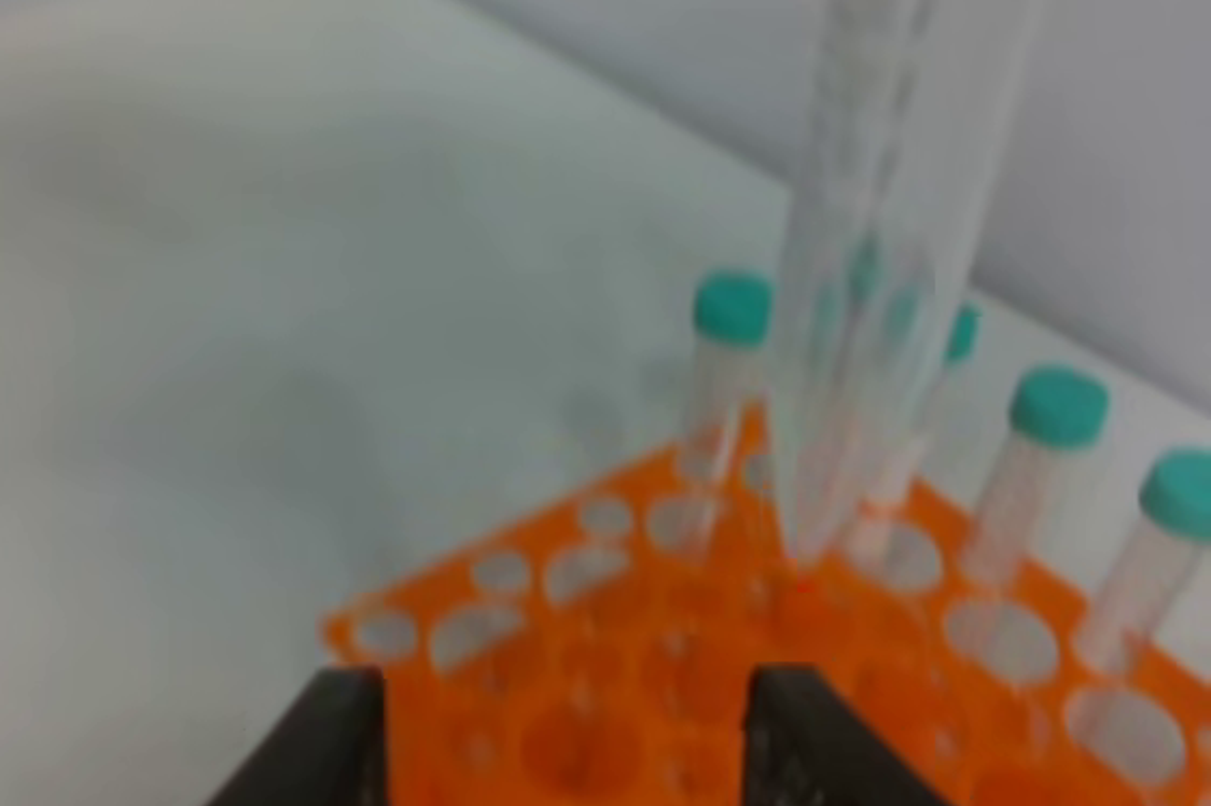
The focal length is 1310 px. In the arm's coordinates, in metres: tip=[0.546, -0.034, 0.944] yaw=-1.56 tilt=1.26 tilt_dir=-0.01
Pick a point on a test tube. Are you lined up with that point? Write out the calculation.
Test tube: pixel (1061, 404)
Where the gripper would land if lowered vertically: below the image
Error right in the image ~ 0.138 m
Error up in the image ~ 0.167 m
Image right, in the arm's axes = (cos(yaw), sin(yaw)) = (cos(-1.56), sin(-1.56)) = (0.011, -1.000)
Image up, in the arm's axes = (-sin(yaw), cos(yaw)) = (1.000, 0.011)
Move = error right * image right + error up * image up = 0.138 * (0.011, -1.000) + 0.167 * (1.000, 0.011) = (0.169, -0.136) m
Goal = tip + move = (0.546, -0.034) + (0.169, -0.136) = (0.715, -0.170) m
Length of the move = sqrt(0.169**2 + (-0.136)**2) = 0.217 m
Lined up (within 0.02 m)? 0.217 >= 0.02, so no
